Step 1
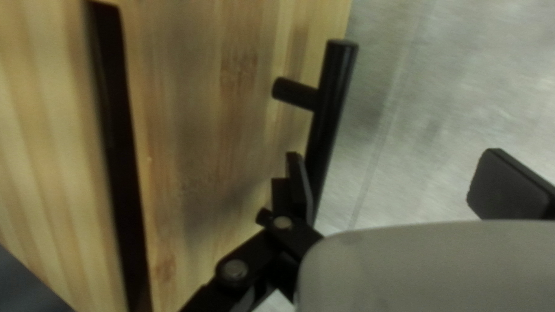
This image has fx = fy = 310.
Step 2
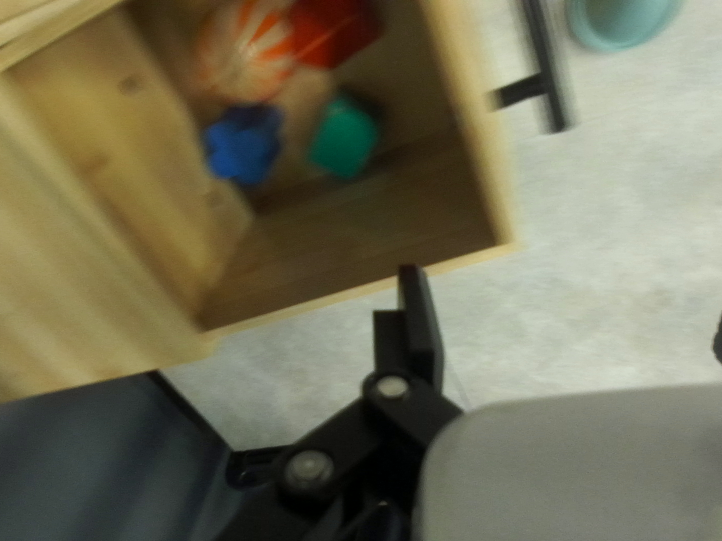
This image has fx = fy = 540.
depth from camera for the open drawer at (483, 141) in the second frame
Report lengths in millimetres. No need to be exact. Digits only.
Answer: 201
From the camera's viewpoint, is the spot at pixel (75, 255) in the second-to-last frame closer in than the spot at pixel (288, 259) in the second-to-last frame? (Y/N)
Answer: N
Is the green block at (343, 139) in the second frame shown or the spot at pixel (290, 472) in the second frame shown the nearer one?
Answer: spot at pixel (290, 472) in the second frame shown
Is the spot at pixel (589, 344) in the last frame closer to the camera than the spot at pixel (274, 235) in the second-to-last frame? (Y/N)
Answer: N
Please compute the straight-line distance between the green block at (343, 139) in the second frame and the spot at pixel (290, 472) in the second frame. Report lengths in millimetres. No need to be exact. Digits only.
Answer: 258
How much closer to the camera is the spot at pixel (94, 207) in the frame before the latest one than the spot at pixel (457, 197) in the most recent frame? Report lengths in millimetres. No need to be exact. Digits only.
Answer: 168
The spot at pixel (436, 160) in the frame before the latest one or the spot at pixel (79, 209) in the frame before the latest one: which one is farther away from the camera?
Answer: spot at pixel (436, 160) in the frame before the latest one
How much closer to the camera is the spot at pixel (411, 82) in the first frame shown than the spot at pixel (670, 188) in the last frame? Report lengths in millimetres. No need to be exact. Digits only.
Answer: 163
